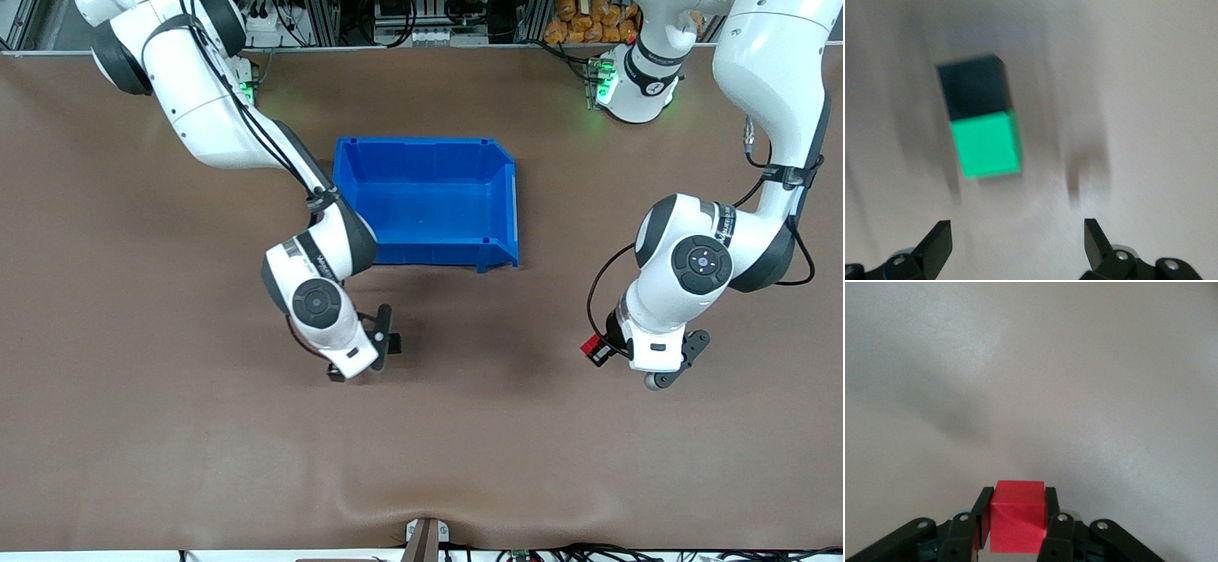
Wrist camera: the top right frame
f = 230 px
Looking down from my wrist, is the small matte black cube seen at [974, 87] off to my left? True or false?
True.
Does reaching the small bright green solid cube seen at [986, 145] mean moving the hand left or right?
Left.
